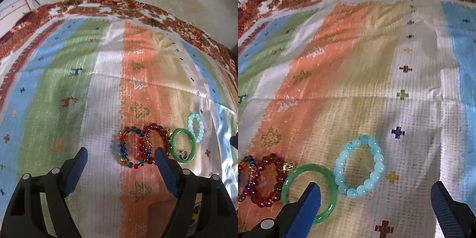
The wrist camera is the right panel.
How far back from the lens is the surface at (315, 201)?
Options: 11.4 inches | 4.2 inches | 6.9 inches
4.2 inches
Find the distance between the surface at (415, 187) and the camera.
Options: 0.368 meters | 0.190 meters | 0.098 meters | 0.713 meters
0.190 meters
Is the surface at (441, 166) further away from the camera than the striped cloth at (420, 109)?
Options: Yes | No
No
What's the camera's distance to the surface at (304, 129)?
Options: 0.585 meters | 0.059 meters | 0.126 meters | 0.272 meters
0.272 meters
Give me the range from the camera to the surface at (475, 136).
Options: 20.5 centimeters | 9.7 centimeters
20.5 centimeters
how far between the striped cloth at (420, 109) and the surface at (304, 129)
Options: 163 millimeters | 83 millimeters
163 millimeters
